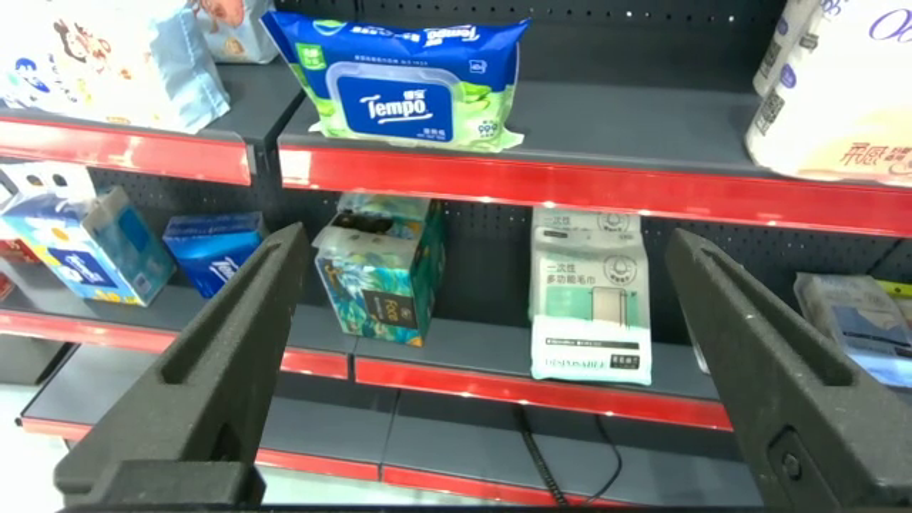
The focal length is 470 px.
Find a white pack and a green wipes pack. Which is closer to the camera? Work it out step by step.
White pack: at (590, 264), depth ≈ 69.3 cm
Green wipes pack: at (409, 87), depth ≈ 35.4 cm
Comparison: 35.4 < 69.3
Answer: green wipes pack
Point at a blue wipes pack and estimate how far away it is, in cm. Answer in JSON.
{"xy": [214, 241], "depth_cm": 68.0}
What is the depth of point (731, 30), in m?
0.547
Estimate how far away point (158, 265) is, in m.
0.757
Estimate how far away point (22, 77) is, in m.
0.415
